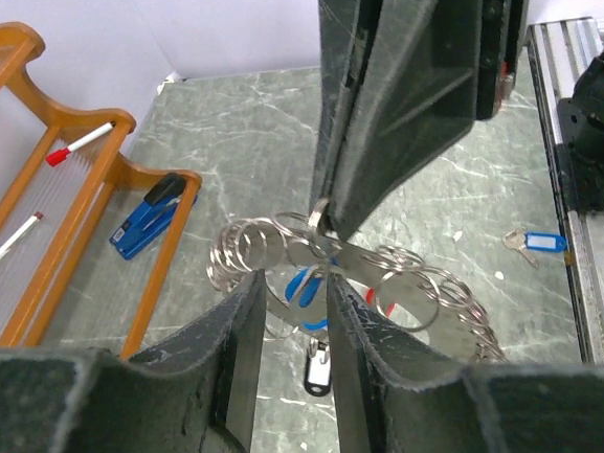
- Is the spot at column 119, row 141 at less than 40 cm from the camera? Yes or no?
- no
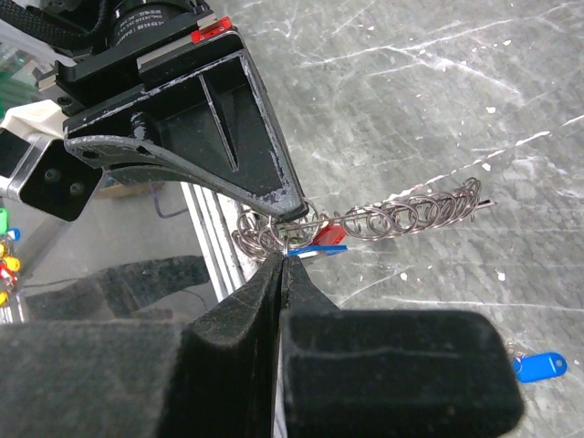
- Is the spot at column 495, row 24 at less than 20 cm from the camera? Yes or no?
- no
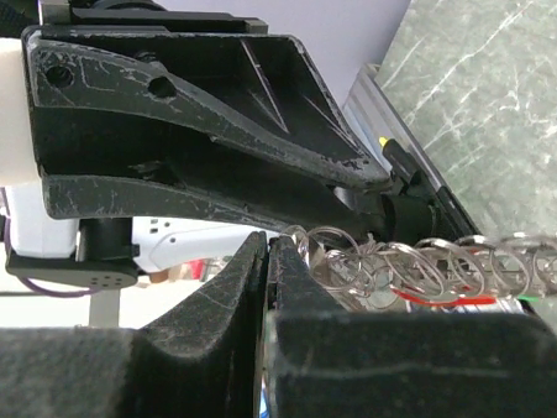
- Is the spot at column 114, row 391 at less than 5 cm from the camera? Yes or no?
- yes
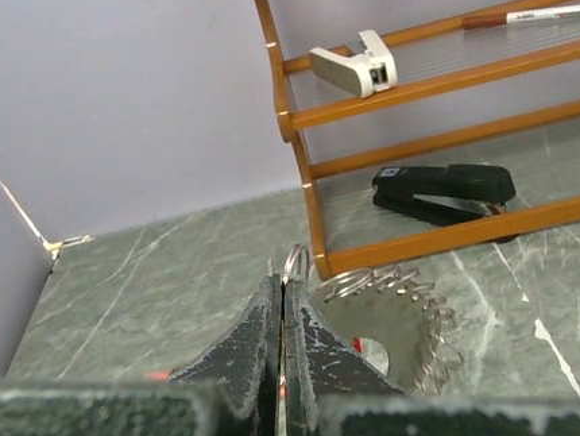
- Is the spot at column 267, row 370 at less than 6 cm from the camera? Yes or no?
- no
